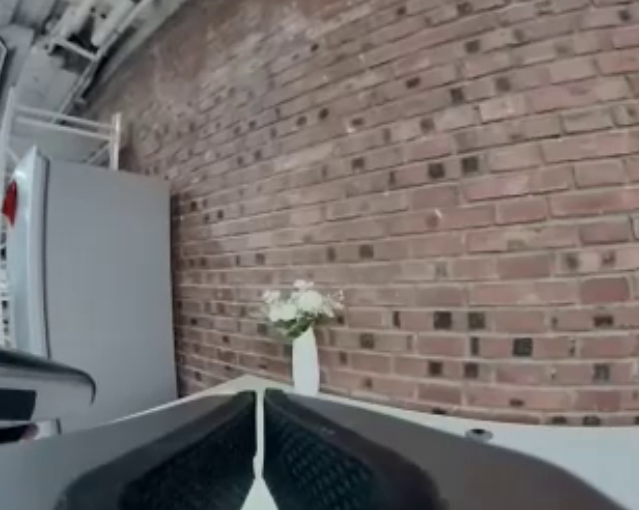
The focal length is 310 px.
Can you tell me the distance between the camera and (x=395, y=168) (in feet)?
2.546

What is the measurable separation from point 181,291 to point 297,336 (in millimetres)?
637

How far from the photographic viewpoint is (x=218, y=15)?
110.2 cm

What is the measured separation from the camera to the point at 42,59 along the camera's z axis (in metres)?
1.336

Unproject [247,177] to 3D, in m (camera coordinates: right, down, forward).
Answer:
(-0.240, -0.266, 1.021)

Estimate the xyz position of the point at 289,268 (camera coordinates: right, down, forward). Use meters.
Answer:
(-0.090, 0.041, 0.940)

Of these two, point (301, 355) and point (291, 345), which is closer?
point (301, 355)

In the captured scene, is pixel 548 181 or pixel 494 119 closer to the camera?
pixel 548 181

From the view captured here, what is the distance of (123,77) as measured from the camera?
1.559 meters

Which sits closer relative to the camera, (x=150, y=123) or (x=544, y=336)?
(x=544, y=336)

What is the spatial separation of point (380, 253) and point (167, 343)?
87.7cm

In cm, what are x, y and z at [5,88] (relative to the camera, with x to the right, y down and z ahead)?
(-241.8, -131.5, 149.9)

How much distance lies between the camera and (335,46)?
2.761ft

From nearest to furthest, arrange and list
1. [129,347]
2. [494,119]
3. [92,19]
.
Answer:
[494,119] < [129,347] < [92,19]

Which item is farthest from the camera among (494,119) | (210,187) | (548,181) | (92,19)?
(92,19)

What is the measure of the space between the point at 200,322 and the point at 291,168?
0.689m

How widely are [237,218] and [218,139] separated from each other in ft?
1.077

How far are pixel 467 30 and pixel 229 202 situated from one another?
2.938 ft

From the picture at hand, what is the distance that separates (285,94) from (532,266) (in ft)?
2.766

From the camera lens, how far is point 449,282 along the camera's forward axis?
721 millimetres

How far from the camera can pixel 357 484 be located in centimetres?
6.7

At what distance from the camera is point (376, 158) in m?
0.800

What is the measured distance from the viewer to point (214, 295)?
1106mm
